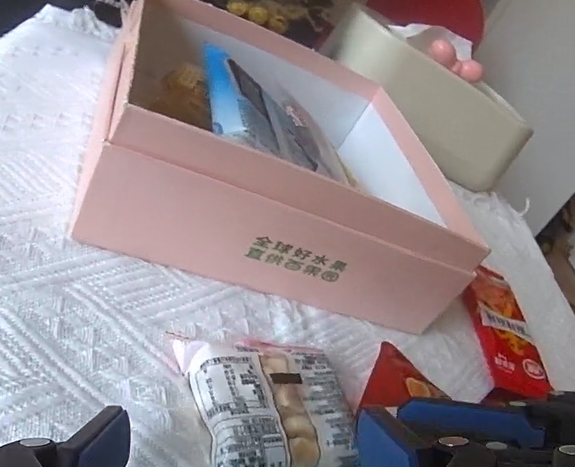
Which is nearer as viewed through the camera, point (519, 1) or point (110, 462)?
point (110, 462)

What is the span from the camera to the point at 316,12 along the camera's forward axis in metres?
0.466

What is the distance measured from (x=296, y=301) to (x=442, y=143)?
336mm

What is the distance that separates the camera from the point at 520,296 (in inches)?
17.37

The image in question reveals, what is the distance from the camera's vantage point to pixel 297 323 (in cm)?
25.6

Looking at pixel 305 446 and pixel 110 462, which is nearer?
pixel 110 462

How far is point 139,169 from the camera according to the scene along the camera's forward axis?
205 millimetres

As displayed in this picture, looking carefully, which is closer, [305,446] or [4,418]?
[4,418]

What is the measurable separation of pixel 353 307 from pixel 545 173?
1.077 meters

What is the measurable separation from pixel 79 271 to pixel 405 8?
2.394ft

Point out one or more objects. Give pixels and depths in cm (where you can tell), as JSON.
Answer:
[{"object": "pink box", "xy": [277, 231], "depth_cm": 23.6}, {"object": "white biscuit pack", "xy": [277, 423]}]

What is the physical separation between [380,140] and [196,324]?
22.9 cm

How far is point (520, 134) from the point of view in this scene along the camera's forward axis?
54.3cm

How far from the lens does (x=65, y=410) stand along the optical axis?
0.160m

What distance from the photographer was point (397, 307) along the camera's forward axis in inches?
11.20

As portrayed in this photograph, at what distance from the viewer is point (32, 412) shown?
15.3cm

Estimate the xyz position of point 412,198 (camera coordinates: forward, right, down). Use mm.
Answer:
(340, 79, -22)

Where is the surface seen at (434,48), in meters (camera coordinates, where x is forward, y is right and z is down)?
(0.493, 0.141, -0.177)
